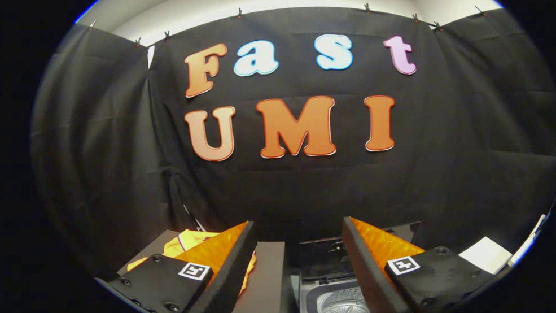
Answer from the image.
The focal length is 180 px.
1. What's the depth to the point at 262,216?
Approx. 39.5 inches
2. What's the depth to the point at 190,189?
Approx. 39.7 inches
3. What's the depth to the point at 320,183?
Approx. 35.7 inches
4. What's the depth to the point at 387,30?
Approx. 26.4 inches
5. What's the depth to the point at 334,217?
Approx. 37.0 inches
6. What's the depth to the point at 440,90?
Approx. 27.6 inches
